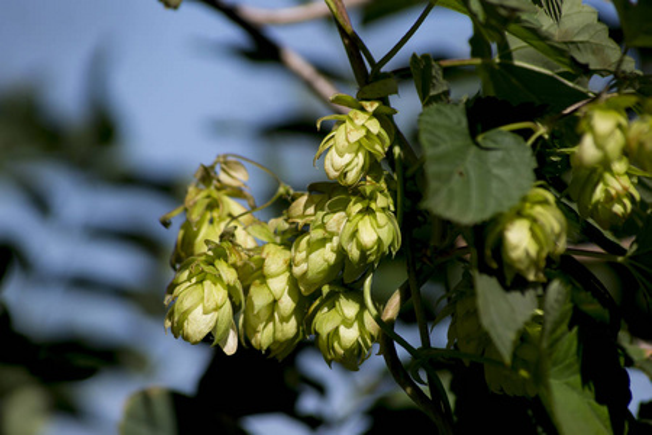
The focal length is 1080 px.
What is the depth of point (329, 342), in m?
0.341
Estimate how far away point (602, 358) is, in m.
0.325
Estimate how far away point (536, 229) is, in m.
0.295
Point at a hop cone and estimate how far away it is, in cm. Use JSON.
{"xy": [274, 305], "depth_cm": 35.0}
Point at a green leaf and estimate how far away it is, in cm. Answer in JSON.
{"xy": [471, 167], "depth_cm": 29.8}
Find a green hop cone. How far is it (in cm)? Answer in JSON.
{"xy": [206, 297], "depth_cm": 34.4}
